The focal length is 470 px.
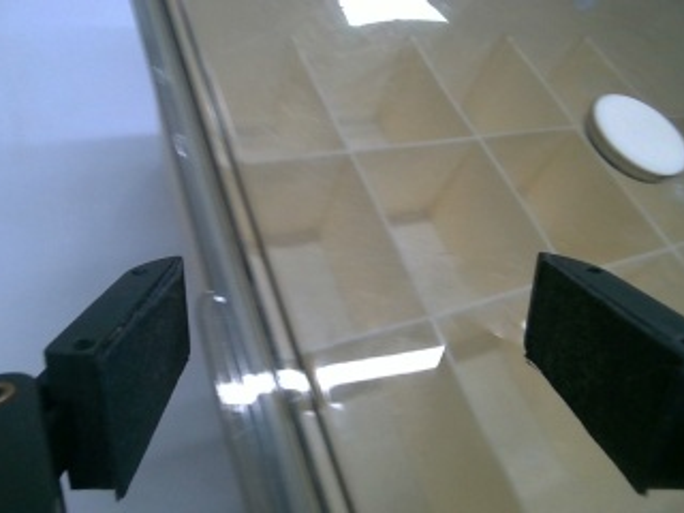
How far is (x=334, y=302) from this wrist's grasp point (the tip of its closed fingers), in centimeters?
6.7

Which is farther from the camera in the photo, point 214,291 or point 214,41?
point 214,41

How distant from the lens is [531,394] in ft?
0.61

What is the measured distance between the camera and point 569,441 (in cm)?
18.0

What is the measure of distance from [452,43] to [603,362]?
0.617ft

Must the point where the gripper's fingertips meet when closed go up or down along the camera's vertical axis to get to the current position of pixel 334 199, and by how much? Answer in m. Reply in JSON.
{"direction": "up", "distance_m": 0.029}

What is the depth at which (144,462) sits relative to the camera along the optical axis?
13.7 cm

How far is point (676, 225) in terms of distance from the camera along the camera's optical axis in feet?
0.70

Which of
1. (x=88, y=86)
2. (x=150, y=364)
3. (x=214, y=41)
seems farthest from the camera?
(x=88, y=86)

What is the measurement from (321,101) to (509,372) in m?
0.13

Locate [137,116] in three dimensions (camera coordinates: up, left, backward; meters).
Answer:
(0.063, 0.092, -0.202)

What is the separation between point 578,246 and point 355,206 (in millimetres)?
114

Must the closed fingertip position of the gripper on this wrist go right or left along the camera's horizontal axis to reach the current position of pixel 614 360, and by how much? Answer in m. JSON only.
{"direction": "right", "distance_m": 0.043}

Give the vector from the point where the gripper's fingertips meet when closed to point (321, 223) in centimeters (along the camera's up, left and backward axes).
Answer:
(2.1, 1.0, -7.1)

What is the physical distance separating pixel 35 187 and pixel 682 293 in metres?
0.25

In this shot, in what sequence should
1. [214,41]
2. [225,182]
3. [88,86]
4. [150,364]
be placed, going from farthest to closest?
[88,86], [214,41], [225,182], [150,364]

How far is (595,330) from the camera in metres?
0.08

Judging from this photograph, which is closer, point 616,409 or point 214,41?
point 616,409

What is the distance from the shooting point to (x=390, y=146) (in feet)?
0.56

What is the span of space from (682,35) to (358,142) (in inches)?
7.63

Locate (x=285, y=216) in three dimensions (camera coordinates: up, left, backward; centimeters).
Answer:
(1.5, 2.2, -17.4)

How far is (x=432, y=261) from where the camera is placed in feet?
0.67

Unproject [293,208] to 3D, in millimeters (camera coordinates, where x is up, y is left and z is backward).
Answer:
(18, 18, -172)

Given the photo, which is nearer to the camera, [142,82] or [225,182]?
[225,182]

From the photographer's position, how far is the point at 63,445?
0.06 m

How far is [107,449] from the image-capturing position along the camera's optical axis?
0.06 meters

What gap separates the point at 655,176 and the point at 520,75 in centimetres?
9.8
